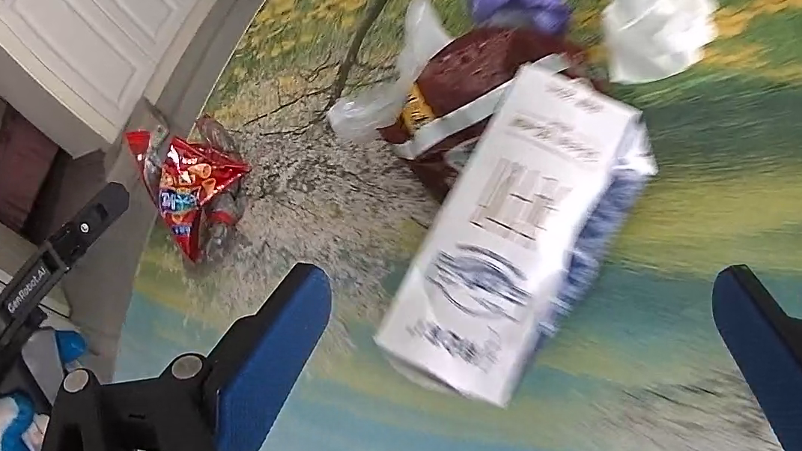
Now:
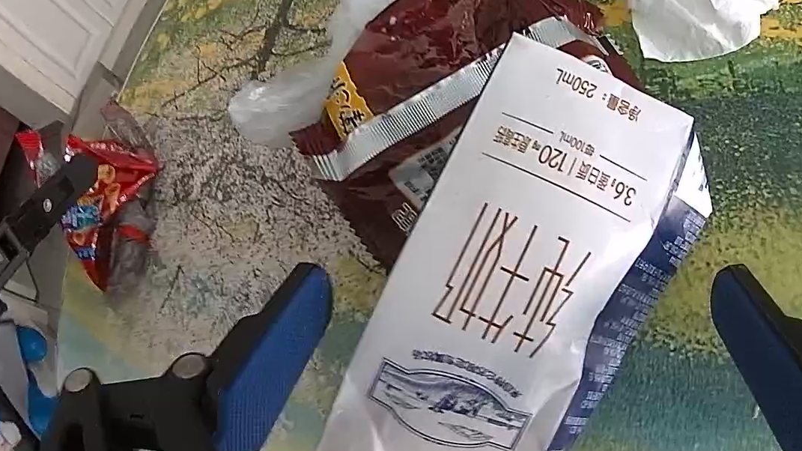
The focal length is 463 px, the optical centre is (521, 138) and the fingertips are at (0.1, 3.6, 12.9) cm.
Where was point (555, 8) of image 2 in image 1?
[554, 50]
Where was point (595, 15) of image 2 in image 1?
[584, 53]
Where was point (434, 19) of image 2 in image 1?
[475, 57]
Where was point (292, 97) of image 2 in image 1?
[375, 108]
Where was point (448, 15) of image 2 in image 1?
[484, 54]
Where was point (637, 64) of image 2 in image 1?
[611, 85]
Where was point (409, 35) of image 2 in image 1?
[458, 68]
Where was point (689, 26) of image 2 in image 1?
[643, 58]
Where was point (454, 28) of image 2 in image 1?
[489, 63]
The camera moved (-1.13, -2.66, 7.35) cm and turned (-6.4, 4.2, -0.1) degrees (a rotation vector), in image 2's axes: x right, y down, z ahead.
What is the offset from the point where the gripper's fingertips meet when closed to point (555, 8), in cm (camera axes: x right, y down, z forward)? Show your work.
Match in image 1: (554, 50)
Lens distortion: small
Corrected for the turn = (554, 50) rotated by (6.4, -4.2, 0.1) degrees = (521, -5)
Shift in x = 521 - 555 = -34 px
Pixels from centre = 521 - 521 = 0 px
Depth = (focal length · move right - pixels from centre · move ahead) / shift = (463 · (-1.13) - 0 · 7.35) / (-34) = (-523.19 - 0) / (-34) = -523.19 / (-34) = 15.4 cm
Right of the camera = (x - centre x) · depth / focal length = (555 - 521) · 15.4 / 463 = 1.1 cm
Down from the camera = (y - centre y) · depth / focal length = (8 - 138) · 15.4 / 463 = -4.3 cm
Offset = (right, down, depth) - fingertips = (1.1, -4.3, 15.4) - (0.1, 3.6, 12.9) = (1.0, -7.9, 2.5) cm
Between the fingers? no
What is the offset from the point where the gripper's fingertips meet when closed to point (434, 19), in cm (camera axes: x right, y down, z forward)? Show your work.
Match in image 1: (475, 57)
Lens distortion: too large to triangulate
Estimated depth ≈ 14.2 cm
Right of the camera ≈ -2.8 cm
Down from the camera ≈ -3.8 cm
Offset = (right, down, depth) - fingertips = (-2.8, -3.8, 14.2) - (0.1, 3.6, 12.9) = (-2.9, -7.4, 1.3) cm
Between the fingers? no
